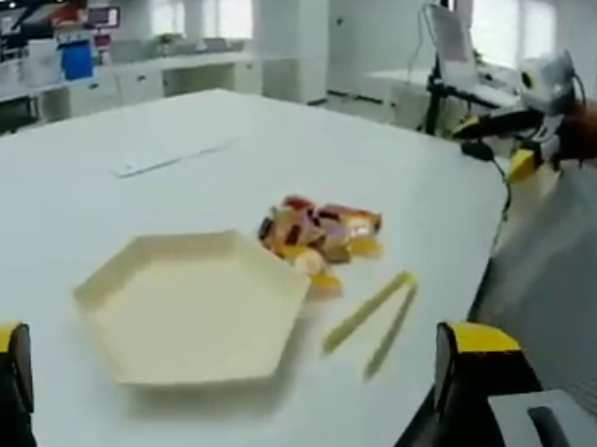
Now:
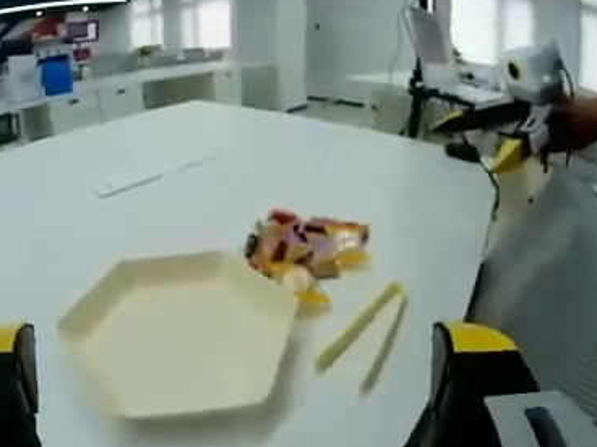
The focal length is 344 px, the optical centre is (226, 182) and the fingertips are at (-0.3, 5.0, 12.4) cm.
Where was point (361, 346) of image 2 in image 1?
[368, 329]
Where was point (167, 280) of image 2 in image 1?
[182, 257]
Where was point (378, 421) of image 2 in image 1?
[380, 405]
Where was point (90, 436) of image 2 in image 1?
[98, 402]
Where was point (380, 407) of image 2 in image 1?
[383, 391]
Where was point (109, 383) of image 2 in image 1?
[119, 351]
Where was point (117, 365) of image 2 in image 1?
[129, 334]
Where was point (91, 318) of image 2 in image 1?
[106, 288]
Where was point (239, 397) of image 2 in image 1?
[246, 370]
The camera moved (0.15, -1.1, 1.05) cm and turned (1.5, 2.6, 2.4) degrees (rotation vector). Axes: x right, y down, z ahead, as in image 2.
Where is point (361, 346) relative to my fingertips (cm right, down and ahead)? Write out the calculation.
In image 1: (368, 329)
Lens distortion: too large to triangulate
Estimated depth ≈ 27.4 cm
Right of the camera ≈ 12.5 cm
Down from the camera ≈ 15.2 cm
Offset = (right, down, depth) − fingertips = (12.5, 15.2, 27.4) − (-0.3, 5.0, 12.4) = (12.8, 10.2, 15.0) cm
Between the fingers? no
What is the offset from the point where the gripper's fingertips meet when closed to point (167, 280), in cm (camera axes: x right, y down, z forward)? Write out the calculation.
In image 1: (182, 257)
Lens distortion: too large to triangulate
Estimated depth ≈ 36.7 cm
Right of the camera ≈ -6.5 cm
Down from the camera ≈ 11.0 cm
Offset = (right, down, depth) − fingertips = (-6.5, 11.0, 36.7) − (-0.3, 5.0, 12.4) = (-6.2, 6.0, 24.3) cm
Between the fingers? no
